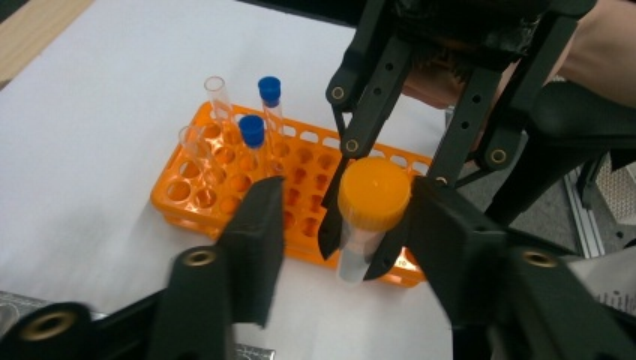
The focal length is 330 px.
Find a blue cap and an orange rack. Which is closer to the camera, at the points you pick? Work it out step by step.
Blue cap: pixel (251, 123), depth ~ 21.0 cm
Orange rack: pixel (197, 209), depth ~ 26.1 cm
Comparison: 21.0 < 26.1
Closer: blue cap
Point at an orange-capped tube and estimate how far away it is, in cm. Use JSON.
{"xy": [374, 194], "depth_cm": 10.0}
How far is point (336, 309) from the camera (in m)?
0.284
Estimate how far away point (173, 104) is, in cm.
37.2
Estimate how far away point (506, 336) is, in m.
0.064
